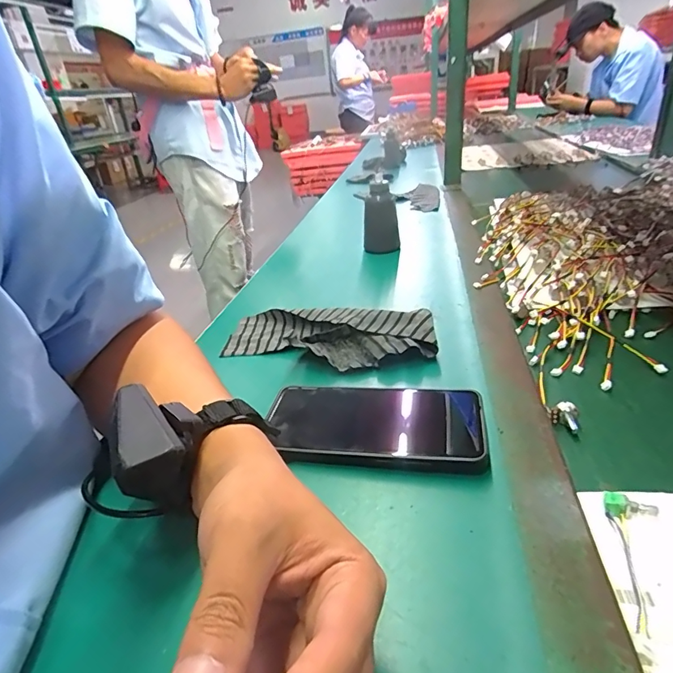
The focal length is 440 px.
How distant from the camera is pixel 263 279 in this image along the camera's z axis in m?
1.855

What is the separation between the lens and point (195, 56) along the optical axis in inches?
49.12

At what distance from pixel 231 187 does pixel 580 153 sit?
1073 millimetres

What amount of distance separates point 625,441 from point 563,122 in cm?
224.4

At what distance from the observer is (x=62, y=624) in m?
0.232

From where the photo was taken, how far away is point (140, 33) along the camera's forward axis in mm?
1137

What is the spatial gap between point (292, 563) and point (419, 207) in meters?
0.863

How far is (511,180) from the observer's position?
123.6cm

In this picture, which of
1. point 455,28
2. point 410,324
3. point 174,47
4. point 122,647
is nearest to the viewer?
point 122,647

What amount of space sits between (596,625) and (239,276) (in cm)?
133.2

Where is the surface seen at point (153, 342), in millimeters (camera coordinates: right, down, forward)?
(-141, 5, 341)

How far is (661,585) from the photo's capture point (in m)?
0.232

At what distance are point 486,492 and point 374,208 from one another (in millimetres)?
497

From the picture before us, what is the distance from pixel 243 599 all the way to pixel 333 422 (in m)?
0.197

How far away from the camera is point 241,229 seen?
1.392 metres

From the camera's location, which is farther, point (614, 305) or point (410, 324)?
point (614, 305)

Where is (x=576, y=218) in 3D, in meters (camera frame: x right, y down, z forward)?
(0.355, -0.175, 0.656)

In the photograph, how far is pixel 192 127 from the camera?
1210 millimetres

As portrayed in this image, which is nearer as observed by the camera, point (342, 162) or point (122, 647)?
point (122, 647)

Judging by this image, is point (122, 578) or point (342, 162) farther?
point (342, 162)

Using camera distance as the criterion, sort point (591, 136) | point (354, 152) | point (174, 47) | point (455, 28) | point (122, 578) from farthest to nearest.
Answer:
point (354, 152) > point (591, 136) > point (174, 47) > point (455, 28) > point (122, 578)

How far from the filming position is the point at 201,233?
4.414 ft

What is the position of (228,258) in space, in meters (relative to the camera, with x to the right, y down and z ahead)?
(-0.336, -0.243, 1.380)
